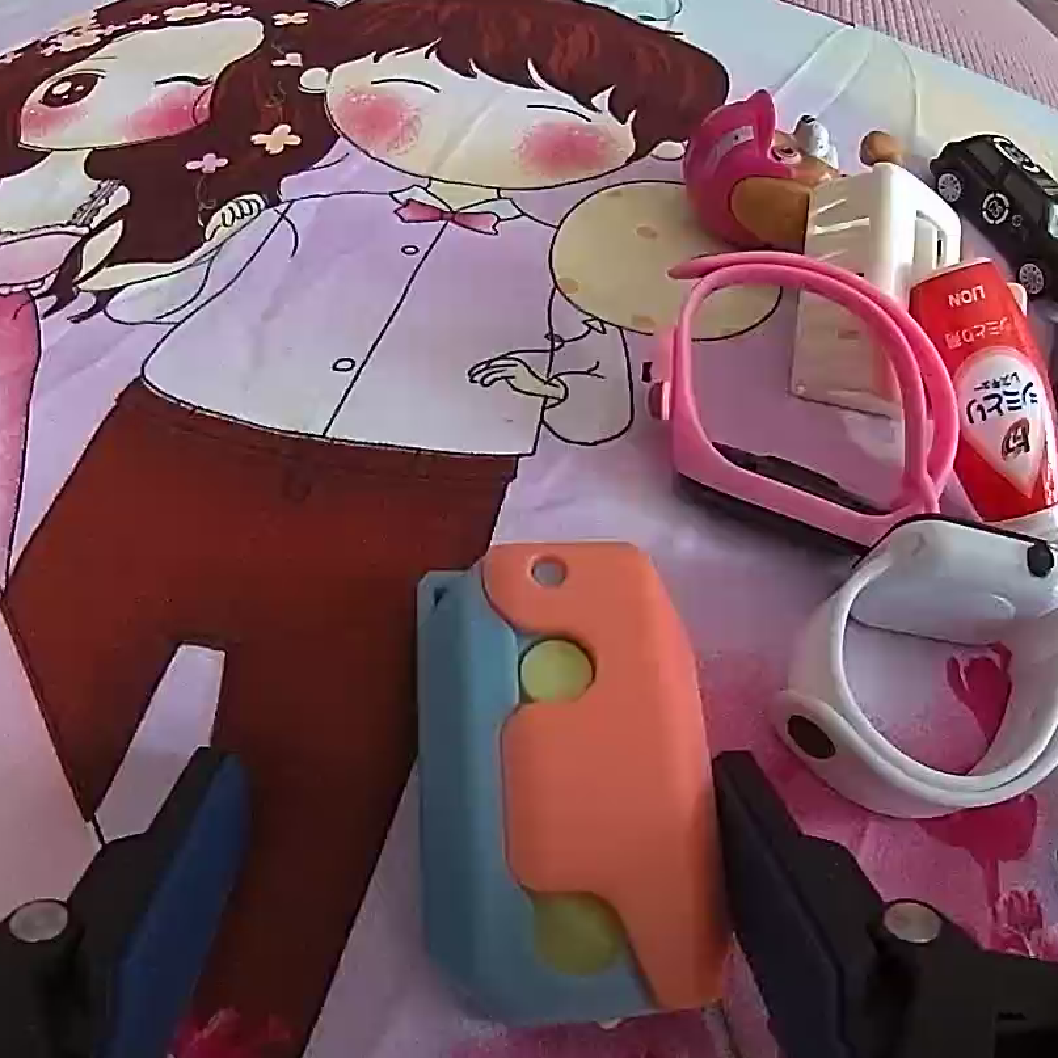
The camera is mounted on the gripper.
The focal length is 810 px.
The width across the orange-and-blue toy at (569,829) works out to 39 mm.
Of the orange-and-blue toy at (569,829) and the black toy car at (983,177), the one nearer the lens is the orange-and-blue toy.
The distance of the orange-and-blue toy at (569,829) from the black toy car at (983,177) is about 244 mm.
